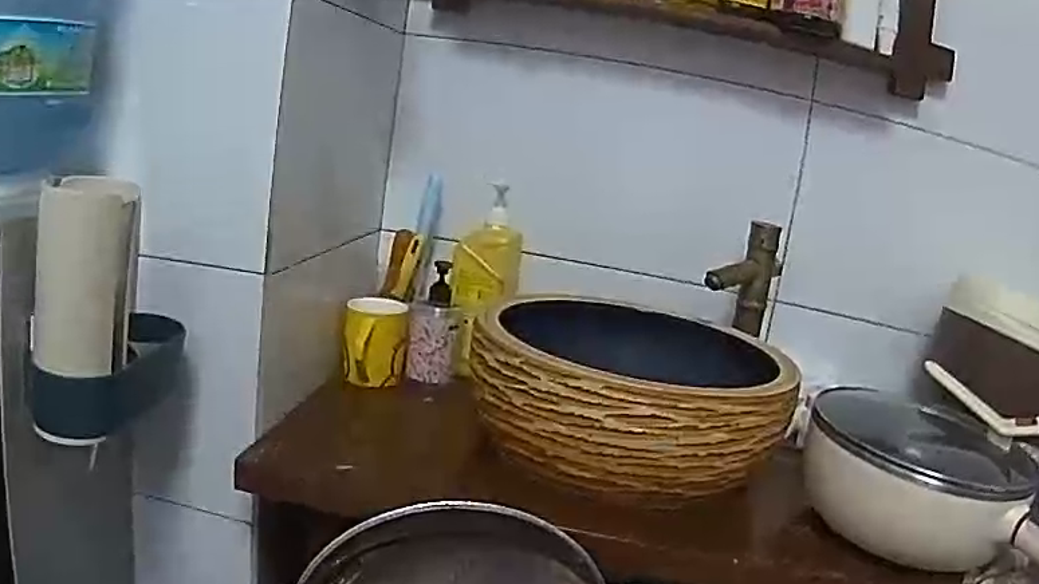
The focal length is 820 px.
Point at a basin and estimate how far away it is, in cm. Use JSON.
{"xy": [634, 389], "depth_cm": 76.4}
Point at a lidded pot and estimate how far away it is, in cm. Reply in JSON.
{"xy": [917, 476], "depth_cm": 70.2}
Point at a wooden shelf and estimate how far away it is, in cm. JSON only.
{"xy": [711, 20], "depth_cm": 94.3}
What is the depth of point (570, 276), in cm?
116.9
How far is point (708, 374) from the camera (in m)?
1.008
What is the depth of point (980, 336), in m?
0.882
